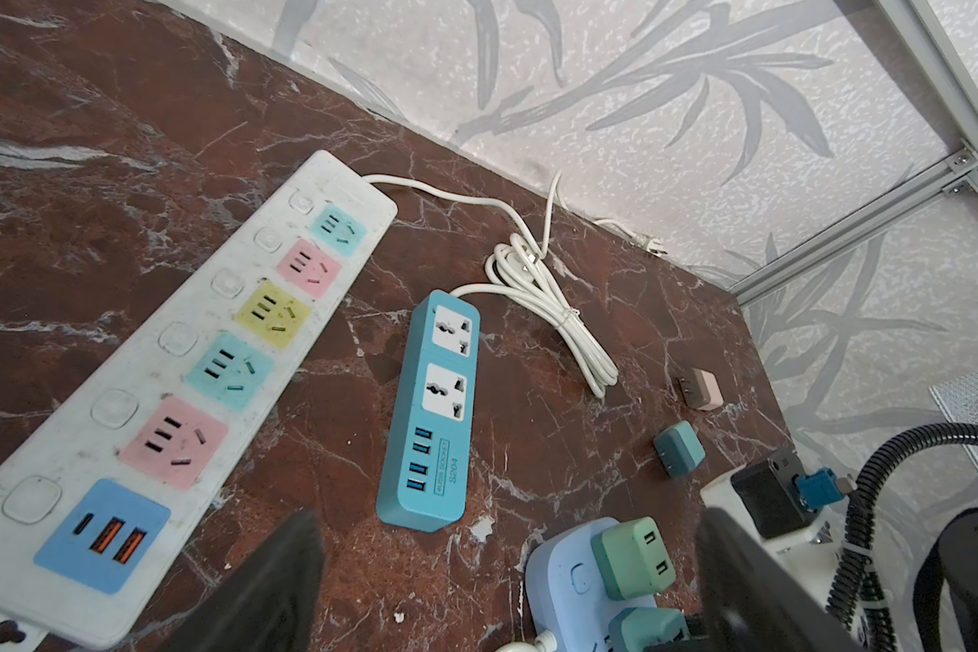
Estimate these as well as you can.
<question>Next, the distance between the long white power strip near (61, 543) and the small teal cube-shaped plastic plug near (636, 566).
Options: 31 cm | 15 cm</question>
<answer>31 cm</answer>
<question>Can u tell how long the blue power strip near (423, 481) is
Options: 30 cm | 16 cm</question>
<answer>16 cm</answer>
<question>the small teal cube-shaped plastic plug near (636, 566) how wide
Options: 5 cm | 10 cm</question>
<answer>5 cm</answer>
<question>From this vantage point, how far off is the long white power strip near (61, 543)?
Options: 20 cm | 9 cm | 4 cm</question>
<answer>20 cm</answer>
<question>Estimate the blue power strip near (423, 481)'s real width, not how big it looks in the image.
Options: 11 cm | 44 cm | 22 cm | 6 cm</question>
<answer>6 cm</answer>
